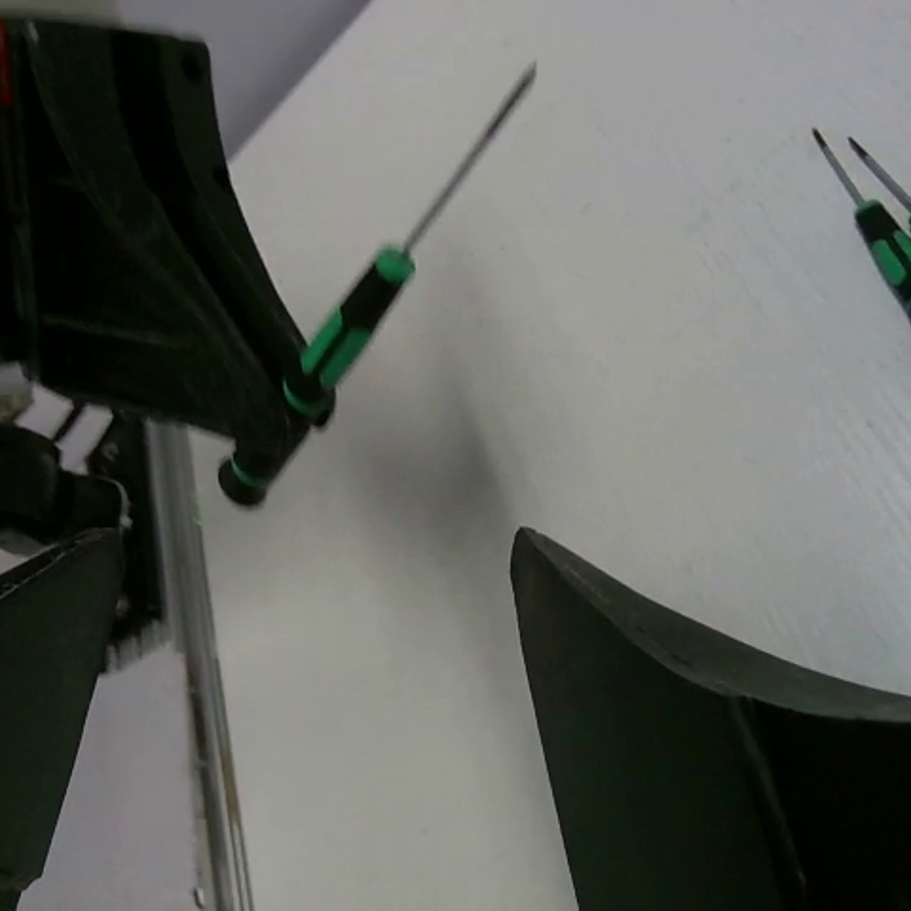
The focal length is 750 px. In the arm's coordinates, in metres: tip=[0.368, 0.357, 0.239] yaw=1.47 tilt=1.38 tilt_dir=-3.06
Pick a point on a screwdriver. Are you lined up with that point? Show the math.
Screwdriver: pixel (906, 270)
Going straight down, the gripper lands at: (699, 673)
Error right in the image ≈ 0.105 m
Error up in the image ≈ 0.134 m
Image right, in the arm's axes = (cos(yaw), sin(yaw)) = (cos(1.47), sin(1.47)) = (0.101, 0.995)
Image up, in the arm's axes = (-sin(yaw), cos(yaw)) = (-0.995, 0.101)
Move = error right × image right + error up × image up = 0.105 × (0.101, 0.995) + 0.134 × (-0.995, 0.101) = (-0.123, 0.118) m
Target = tip + move = (0.368, 0.357) + (-0.123, 0.118) = (0.245, 0.475) m
Distance to move = √((-0.123)² + 0.118²) = 0.170 m
Lined up (within 0.02 m)? 0.170 ≥ 0.02, so no
